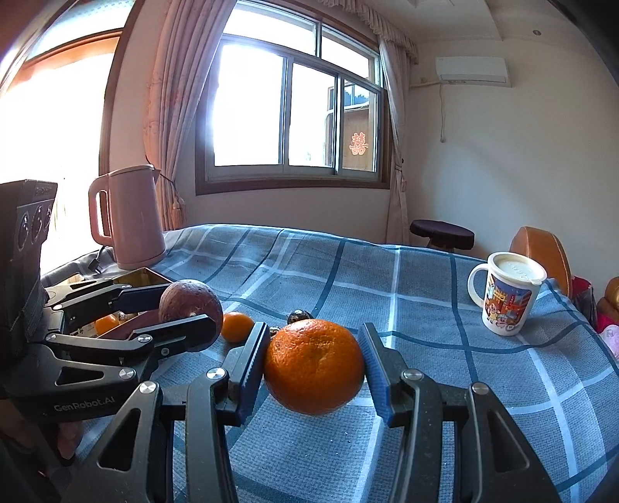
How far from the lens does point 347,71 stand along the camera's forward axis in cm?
149.3

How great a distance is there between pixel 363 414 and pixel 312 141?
181.1 cm

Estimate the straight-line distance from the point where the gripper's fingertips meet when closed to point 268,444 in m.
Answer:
0.101

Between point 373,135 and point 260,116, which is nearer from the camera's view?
point 260,116

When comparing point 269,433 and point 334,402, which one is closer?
point 334,402

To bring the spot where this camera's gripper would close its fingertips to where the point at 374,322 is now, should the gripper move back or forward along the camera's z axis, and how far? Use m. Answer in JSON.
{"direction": "forward", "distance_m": 0.162}

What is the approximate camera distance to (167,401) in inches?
2.42

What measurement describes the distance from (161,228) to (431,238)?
6.365 ft

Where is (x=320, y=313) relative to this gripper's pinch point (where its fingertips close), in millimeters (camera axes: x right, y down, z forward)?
(10, 26, 183)

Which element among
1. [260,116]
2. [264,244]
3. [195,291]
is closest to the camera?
[195,291]

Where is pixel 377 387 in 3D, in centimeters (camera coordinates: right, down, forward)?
(2.4, 4.5, 7.8)

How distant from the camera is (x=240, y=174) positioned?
1.317 metres

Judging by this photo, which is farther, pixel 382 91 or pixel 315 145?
pixel 382 91

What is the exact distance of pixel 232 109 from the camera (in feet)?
3.775

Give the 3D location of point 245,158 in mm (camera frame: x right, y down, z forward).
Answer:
(-416, -677, 1343)

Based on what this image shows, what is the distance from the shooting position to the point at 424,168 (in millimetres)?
2136

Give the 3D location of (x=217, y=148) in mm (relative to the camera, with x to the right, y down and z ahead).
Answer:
(-552, -690, 1189)

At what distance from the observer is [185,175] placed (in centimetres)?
103.8

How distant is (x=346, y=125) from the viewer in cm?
178.9

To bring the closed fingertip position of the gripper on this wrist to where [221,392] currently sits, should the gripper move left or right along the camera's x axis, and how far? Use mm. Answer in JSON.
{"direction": "left", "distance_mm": 32}

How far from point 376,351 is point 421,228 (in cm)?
198.7

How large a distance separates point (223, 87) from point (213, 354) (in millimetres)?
1490

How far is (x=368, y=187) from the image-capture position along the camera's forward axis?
6.624 ft

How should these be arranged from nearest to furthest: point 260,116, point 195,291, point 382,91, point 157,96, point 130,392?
1. point 130,392
2. point 195,291
3. point 157,96
4. point 260,116
5. point 382,91

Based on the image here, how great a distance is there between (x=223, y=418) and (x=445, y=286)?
0.374 meters

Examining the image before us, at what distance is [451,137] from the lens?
71.15 inches

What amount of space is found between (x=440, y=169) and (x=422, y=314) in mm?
2311
